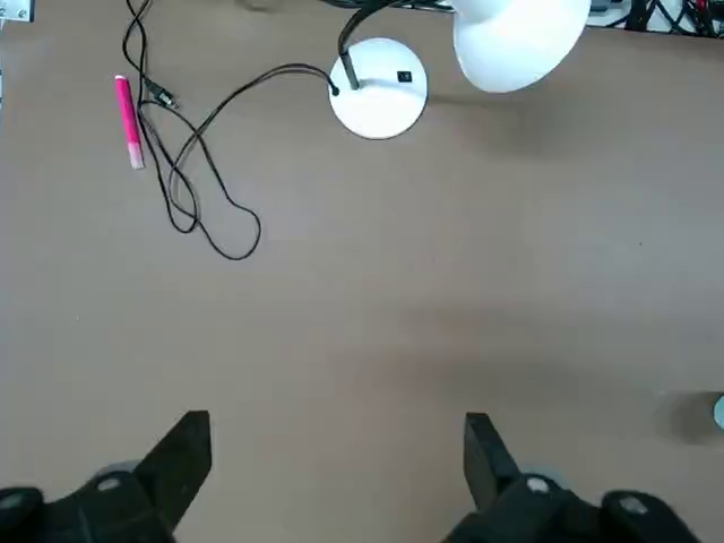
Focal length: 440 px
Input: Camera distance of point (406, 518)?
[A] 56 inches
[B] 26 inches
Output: B
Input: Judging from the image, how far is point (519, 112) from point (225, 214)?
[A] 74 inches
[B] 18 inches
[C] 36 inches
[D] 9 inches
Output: B
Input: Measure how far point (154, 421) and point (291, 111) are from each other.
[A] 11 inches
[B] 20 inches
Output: B
